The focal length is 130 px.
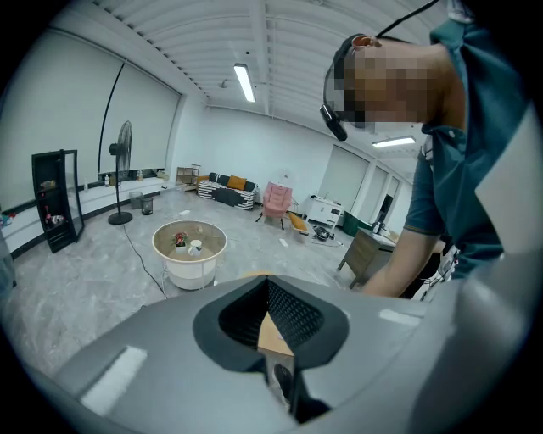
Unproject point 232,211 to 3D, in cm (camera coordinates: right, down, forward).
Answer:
(-85.9, -7.3, 295.3)

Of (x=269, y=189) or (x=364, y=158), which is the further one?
(x=364, y=158)

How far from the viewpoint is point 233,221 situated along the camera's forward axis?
2477mm

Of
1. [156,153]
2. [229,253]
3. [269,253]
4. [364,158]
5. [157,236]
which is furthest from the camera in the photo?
[364,158]

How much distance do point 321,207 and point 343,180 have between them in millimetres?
1299

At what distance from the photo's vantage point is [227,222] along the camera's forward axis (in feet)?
7.750

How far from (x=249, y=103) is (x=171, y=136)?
89.96 inches

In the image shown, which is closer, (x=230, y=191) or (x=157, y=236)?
(x=157, y=236)

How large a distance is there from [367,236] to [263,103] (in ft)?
12.654

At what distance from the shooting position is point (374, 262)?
129.0 centimetres

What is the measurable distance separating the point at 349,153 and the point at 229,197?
4.003 m

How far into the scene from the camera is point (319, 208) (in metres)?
3.627

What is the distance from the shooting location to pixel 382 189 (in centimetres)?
384.7

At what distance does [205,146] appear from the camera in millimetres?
3460

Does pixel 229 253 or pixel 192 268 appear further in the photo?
pixel 229 253

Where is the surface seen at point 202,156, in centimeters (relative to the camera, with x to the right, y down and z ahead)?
(-210.2, -183.6, 355.3)

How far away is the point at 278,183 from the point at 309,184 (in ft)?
3.106

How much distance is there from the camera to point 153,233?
1.388 meters

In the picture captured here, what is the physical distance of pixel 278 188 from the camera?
310.8 cm

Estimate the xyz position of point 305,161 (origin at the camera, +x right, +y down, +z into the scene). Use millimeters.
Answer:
(1069, -1594, 3585)

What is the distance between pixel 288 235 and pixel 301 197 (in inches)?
69.20

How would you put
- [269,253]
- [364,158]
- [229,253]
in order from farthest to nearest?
[364,158] → [269,253] → [229,253]

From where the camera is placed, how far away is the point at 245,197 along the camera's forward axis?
3.265 metres
